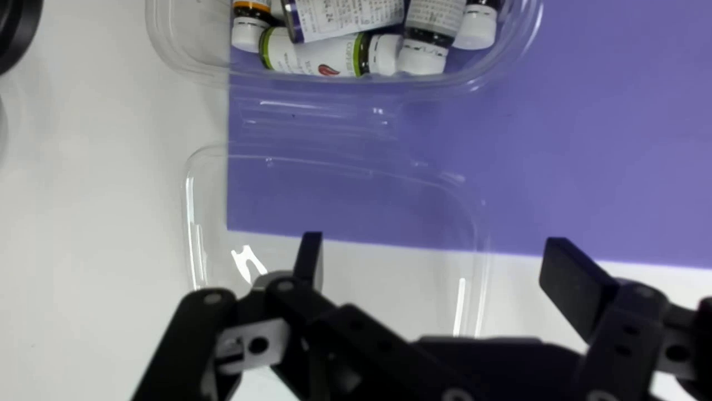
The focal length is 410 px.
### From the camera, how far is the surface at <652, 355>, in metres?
0.084 metres

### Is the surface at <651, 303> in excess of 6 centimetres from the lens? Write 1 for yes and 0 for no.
1

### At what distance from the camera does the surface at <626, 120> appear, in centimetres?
19.4 centimetres

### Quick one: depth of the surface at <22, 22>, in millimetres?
310 millimetres

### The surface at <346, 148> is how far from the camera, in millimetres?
242 millimetres

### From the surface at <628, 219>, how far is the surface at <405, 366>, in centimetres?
17.0 centimetres

